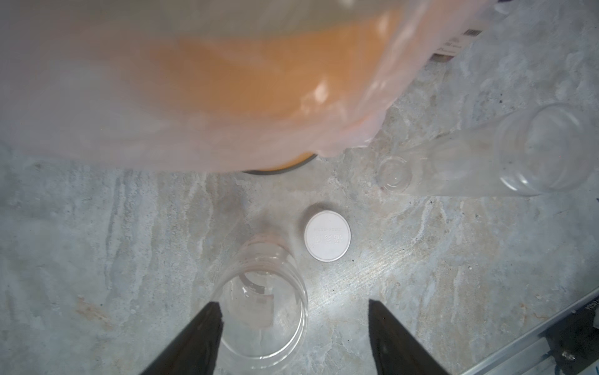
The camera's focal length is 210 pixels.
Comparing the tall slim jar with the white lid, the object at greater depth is the white lid.
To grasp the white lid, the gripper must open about 0.063 metres.
